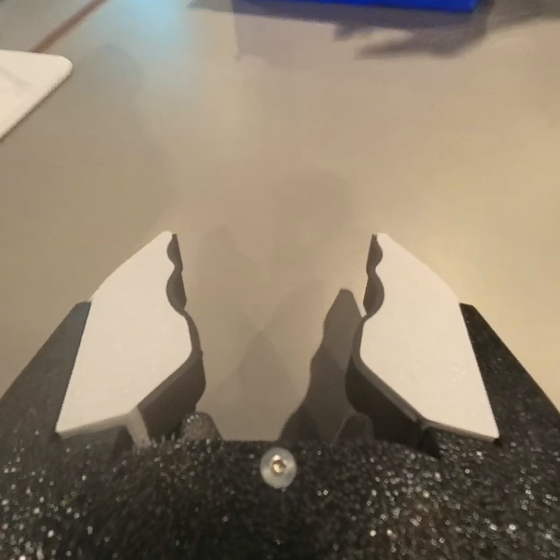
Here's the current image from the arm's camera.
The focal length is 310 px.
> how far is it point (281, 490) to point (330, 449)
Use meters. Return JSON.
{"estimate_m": 0.010}
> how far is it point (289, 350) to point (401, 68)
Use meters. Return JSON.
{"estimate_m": 0.256}
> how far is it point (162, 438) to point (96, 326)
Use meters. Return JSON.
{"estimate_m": 0.033}
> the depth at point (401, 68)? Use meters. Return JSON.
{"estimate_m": 0.251}
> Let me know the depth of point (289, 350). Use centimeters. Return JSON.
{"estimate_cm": 16.1}
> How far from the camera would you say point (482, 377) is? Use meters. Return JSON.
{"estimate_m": 0.071}
